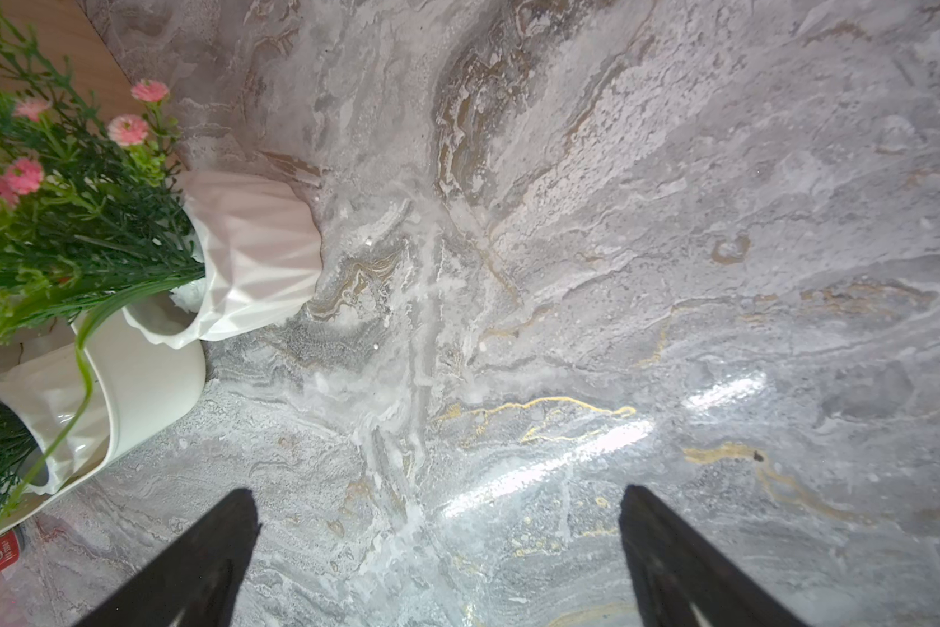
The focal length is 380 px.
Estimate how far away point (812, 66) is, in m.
0.148
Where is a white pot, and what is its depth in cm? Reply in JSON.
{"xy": [255, 227], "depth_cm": 20.0}
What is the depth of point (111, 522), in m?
0.414
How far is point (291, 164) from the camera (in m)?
0.246
